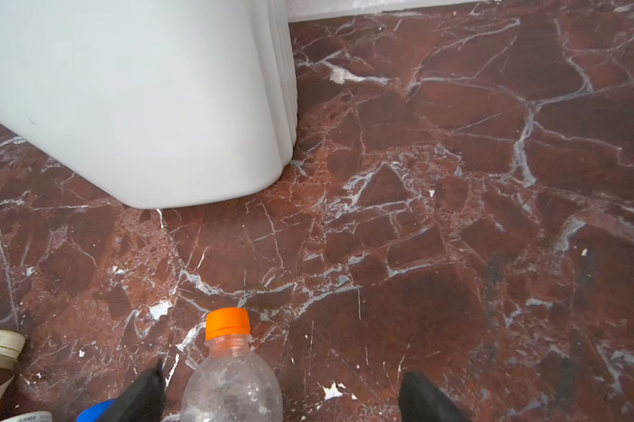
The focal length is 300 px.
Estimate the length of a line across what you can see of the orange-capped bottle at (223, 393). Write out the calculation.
Real size ≈ 6.0 cm
Edge pixels: (183, 396), (280, 390)
Size in pixels = √((280 − 183)² + (396 − 390)²) = 97 px
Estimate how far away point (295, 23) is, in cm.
40.1
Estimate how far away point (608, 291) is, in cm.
19.4
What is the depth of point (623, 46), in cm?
26.9
